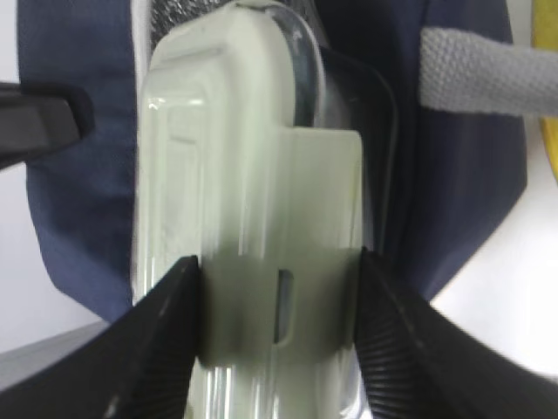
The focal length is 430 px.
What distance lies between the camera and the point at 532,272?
263 millimetres

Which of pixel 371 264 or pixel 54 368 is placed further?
pixel 371 264

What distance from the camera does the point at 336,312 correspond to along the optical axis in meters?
0.103

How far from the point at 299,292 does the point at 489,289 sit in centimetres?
23.2

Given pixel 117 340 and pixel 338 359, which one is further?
pixel 338 359

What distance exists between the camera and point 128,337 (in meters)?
0.078

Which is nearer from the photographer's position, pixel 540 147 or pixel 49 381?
pixel 49 381

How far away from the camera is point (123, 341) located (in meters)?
0.077

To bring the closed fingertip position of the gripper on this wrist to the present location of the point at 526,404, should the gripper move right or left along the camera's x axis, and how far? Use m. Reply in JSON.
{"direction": "right", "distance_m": 0.033}

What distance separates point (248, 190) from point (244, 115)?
0.058ft

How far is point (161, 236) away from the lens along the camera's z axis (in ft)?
0.467

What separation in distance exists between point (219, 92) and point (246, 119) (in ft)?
0.037

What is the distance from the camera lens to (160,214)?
141 mm

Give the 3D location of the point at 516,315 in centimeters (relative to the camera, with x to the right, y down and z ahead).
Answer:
(14.9, 7.7, 27.4)

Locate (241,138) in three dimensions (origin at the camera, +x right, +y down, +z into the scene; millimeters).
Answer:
(-9, -13, 100)

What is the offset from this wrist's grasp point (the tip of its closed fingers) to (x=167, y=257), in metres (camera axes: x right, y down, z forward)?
(-0.036, -0.005, 0.019)

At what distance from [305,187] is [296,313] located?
0.030 meters

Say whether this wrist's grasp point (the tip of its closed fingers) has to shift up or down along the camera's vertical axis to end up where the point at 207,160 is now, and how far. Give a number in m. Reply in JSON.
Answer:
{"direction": "up", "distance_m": 0.034}

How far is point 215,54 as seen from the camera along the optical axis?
0.110 m

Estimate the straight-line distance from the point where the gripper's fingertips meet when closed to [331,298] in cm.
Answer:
2.4

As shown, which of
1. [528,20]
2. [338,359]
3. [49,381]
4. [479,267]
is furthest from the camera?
[479,267]

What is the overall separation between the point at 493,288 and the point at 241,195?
9.56 inches

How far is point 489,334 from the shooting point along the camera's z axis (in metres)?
0.289

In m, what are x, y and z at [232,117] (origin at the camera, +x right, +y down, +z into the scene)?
(-0.012, -0.018, 0.101)

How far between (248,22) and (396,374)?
8.5 centimetres

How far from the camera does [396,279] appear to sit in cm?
10.0

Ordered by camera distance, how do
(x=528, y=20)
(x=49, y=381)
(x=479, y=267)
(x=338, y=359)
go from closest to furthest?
(x=49, y=381) → (x=338, y=359) → (x=528, y=20) → (x=479, y=267)
